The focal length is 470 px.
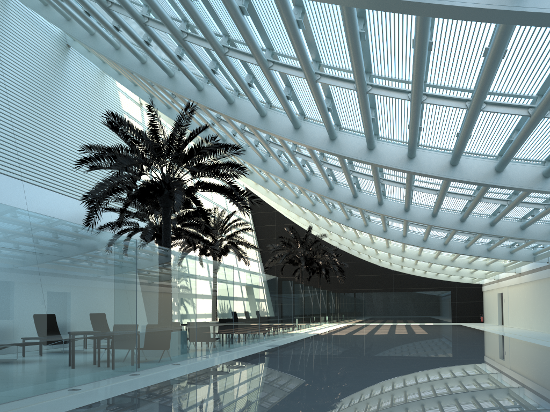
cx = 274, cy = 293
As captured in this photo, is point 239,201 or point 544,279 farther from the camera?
point 544,279

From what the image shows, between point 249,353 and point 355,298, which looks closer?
point 249,353

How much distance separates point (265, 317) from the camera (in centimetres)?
1836

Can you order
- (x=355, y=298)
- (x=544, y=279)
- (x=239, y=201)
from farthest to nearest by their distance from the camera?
(x=355, y=298) > (x=544, y=279) > (x=239, y=201)

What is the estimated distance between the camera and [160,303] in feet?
33.8

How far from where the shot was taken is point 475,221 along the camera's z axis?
1611 cm

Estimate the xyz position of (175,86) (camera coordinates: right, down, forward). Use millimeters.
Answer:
(-2630, -5499, 12430)

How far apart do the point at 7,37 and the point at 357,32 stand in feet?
52.8

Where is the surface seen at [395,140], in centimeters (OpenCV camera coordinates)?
(283, -360, 1105)

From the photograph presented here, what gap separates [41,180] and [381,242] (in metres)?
19.2

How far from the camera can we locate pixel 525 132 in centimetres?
806

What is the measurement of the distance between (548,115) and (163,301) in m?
8.03

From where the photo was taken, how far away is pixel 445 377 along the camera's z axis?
27.9 feet

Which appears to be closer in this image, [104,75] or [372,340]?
[372,340]

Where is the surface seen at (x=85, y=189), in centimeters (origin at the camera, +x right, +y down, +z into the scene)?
(-781, -427, 1933)

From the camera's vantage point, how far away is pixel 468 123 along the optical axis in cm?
818

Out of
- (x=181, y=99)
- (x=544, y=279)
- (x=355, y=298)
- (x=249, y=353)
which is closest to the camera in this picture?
(x=249, y=353)

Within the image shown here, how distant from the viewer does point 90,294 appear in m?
7.94

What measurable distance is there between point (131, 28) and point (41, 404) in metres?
8.50

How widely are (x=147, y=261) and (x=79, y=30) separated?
8173 millimetres

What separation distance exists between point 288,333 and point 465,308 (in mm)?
23016

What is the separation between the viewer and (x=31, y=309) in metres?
6.67

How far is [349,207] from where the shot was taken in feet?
66.9
